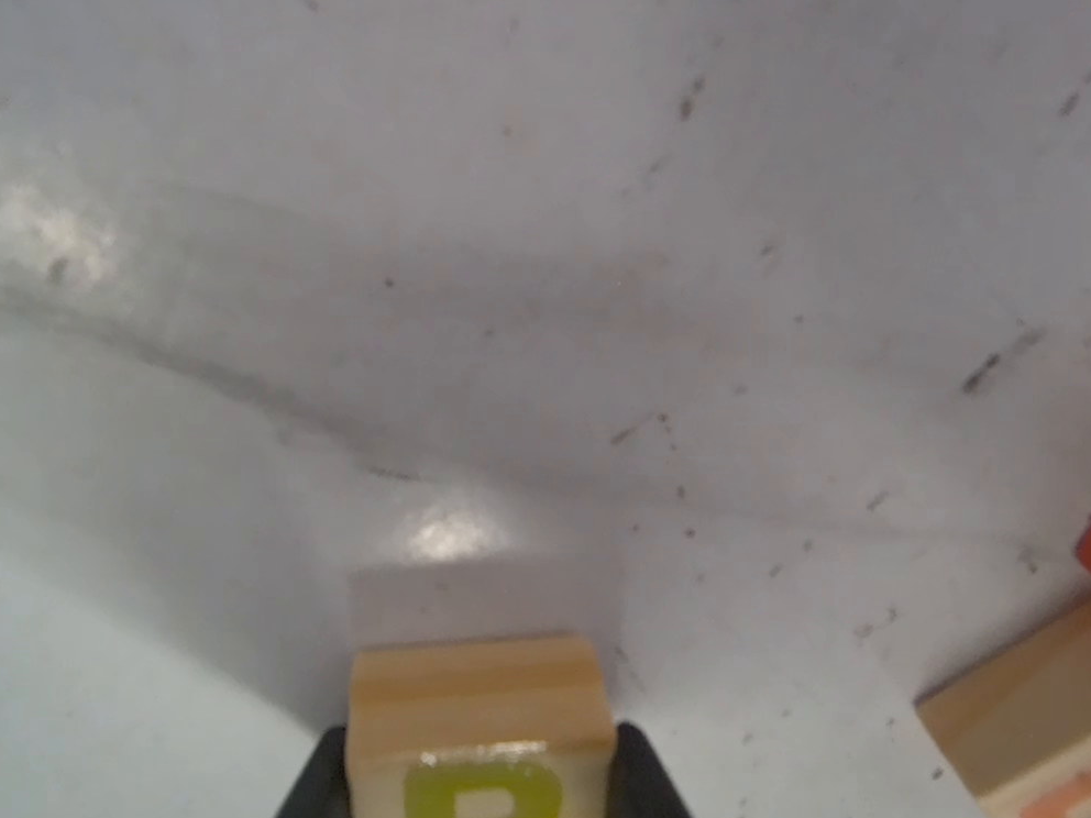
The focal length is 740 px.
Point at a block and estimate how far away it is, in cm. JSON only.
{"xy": [478, 747], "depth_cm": 8.3}
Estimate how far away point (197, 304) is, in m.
0.072
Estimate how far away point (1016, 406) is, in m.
0.087
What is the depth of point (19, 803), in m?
0.097
